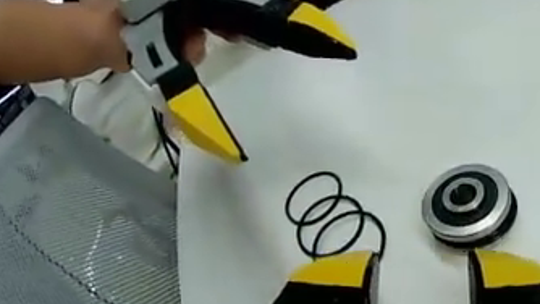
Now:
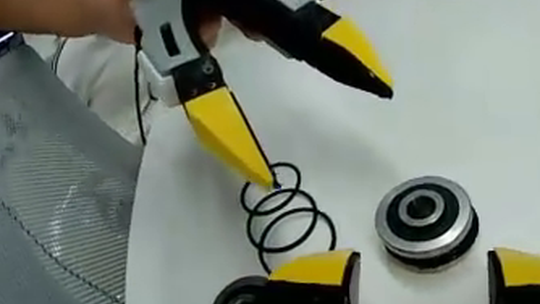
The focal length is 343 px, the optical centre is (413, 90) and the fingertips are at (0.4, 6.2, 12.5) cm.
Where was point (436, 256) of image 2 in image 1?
[481, 238]
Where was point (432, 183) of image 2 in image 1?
[471, 171]
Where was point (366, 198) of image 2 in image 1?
[407, 193]
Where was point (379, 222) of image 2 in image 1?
[425, 212]
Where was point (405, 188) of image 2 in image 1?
[446, 178]
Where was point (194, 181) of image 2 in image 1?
[230, 201]
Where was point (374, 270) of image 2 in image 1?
[423, 258]
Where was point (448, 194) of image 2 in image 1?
[487, 180]
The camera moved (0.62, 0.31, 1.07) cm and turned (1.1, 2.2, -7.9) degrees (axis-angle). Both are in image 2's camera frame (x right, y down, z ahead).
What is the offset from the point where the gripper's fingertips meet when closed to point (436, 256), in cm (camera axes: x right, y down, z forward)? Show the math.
Same point in image 1: (481, 238)
Lens distortion: too large to triangulate
Depth by eye ≈ 12.4 cm
Right of the camera ≈ 0.9 cm
Down from the camera ≈ 6.6 cm
From the fingertips = (right, down, depth) - fingertips = (0.9, 6.6, 12.4) - (0.4, 6.2, 12.5) = (0.5, 0.4, -0.1) cm
Is that point where the fingertips would close? yes
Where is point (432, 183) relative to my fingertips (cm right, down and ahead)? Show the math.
Same point in image 1: (471, 171)
Lens distortion: too large to triangulate
Depth by eye ≈ 14.6 cm
Right of the camera = (x - centre x) * depth / focal length = (432 - 413) * 14.6 / 343 = 0.8 cm
Down from the camera = (y - centre y) * depth / focal length = (183 - 90) * 14.6 / 343 = 4.0 cm
From the fingertips = (right, down, depth) - fingertips = (0.8, 4.0, 14.6) - (0.4, 6.2, 12.5) = (0.4, -2.2, 2.1) cm
Is that point where the fingertips would close? no
